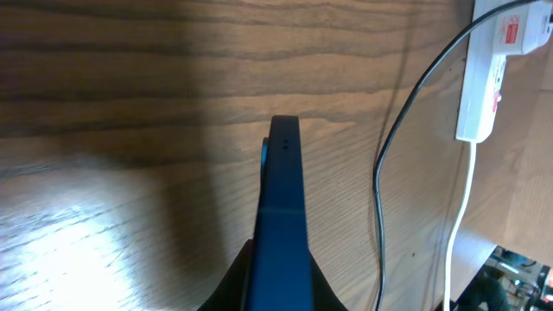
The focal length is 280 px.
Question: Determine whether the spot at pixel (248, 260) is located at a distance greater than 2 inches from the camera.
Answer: yes

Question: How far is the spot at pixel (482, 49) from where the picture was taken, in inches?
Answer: Somewhere near 11.6 inches.

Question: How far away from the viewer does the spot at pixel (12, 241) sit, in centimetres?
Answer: Depth: 9.9 centimetres.

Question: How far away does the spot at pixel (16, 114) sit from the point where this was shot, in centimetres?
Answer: Roughly 9.2 centimetres.

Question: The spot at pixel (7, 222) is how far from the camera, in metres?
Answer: Estimated at 0.097 metres.

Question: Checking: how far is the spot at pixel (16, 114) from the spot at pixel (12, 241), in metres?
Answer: They're about 0.045 metres apart.

